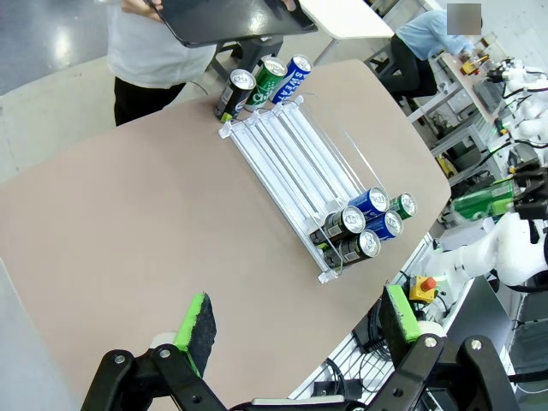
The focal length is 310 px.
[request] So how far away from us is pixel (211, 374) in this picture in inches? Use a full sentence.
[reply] The photo places pixel (211, 374) at a depth of 18.0 in.
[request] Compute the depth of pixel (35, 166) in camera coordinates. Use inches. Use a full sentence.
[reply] Pixel (35, 166) sits 17.0 in from the camera.
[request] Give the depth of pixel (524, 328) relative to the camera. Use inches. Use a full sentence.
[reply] Pixel (524, 328) has a depth from the camera of 100.7 in.
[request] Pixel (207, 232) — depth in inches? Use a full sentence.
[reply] In this image, the depth of pixel (207, 232) is roughly 21.4 in.
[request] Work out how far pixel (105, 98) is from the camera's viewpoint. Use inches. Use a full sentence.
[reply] The depth of pixel (105, 98) is 55.8 in.
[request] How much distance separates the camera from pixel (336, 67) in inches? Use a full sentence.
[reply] The distance from the camera to pixel (336, 67) is 36.3 in.
